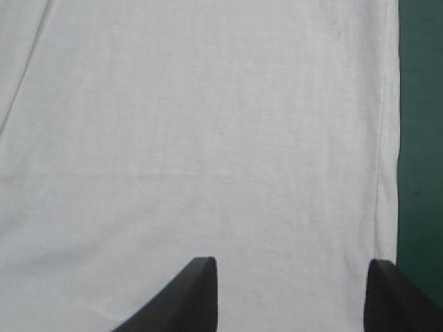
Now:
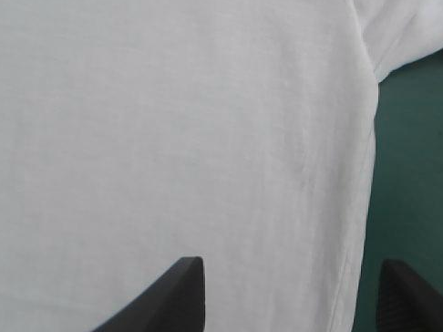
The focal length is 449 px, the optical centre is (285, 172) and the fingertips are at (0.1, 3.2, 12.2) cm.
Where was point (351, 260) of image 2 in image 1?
[389, 81]
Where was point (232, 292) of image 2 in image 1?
[291, 136]
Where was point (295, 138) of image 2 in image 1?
out of view
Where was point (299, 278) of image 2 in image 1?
[347, 113]
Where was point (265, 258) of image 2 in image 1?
[315, 103]
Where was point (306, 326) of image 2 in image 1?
[358, 151]
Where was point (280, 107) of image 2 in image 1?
out of view
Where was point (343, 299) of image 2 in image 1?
[387, 117]
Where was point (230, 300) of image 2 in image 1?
[290, 144]
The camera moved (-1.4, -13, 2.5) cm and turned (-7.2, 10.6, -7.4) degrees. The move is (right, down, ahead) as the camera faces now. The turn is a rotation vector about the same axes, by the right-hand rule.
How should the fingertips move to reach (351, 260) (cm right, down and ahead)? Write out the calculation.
Match in image 1: (389, 81)
Lens distortion: small
Without the rotation = (389, 81) rotated by (7.2, -10.6, 7.4) degrees = (321, 33)
Parallax in y = 33 - 260 = -227 px
Pixels from centre = 33 - 172 = -139 px
Depth = (focal length * move down - pixels from centre * move ahead) / parallax = (449 * (-13) - (-139) * 2.5) / (-227) = (-5837 - (-347.5)) / (-227) = -5489.5 / (-227) = 24.2 cm
Right of the camera = (x - centre x) * depth / focal length = (351 - 285) * 24.2 / 449 = 3.6 cm
Down from the camera = (y - centre y) * depth / focal length = (260 - 172) * 24.2 / 449 = 4.7 cm
From the fingertips = (right, down, depth) - fingertips = (3.6, 4.7, 24.2) - (0.1, 3.2, 12.2) = (3.5, 1.5, 12.0) cm
Between the fingers? no
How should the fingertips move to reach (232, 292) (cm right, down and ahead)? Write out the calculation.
Match in image 1: (291, 136)
Lens distortion: small
Without the rotation = (291, 136) rotated by (7.2, -10.6, 7.4) degrees = (215, 73)
Parallax in y = 73 - 292 = -219 px
Pixels from centre = 73 - 172 = -99 px
Depth = (focal length * move down - pixels from centre * move ahead) / parallax = (449 * (-13) - (-99) * 2.5) / (-219) = (-5837 - (-247.5)) / (-219) = -5589.5 / (-219) = 25.5 cm
Right of the camera = (x - centre x) * depth / focal length = (232 - 285) * 25.5 / 449 = -3.0 cm
Down from the camera = (y - centre y) * depth / focal length = (292 - 172) * 25.5 / 449 = 6.8 cm
From the fingertips = (right, down, depth) - fingertips = (-3.0, 6.8, 25.5) - (0.1, 3.2, 12.2) = (-3.1, 3.6, 13.3) cm
Between the fingers? no
